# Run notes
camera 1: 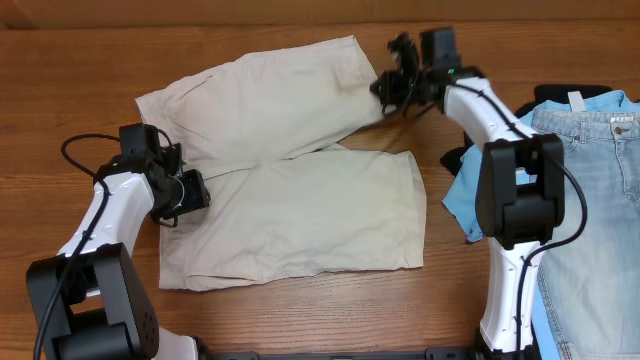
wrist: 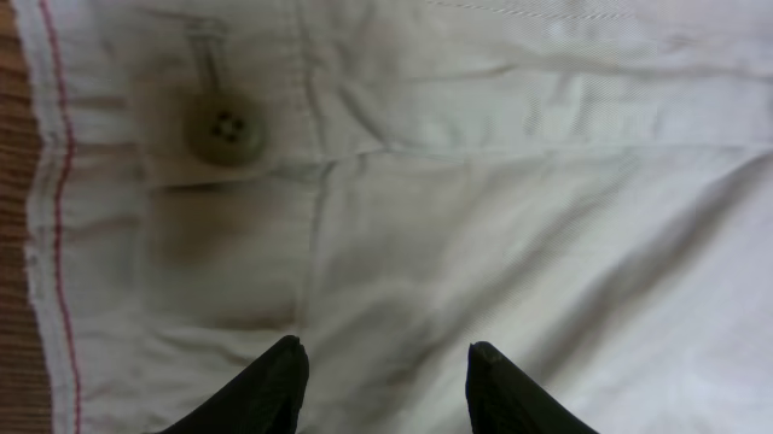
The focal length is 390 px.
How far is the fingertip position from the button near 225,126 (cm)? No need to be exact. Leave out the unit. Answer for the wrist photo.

8

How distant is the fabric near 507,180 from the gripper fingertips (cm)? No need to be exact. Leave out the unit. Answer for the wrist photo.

7

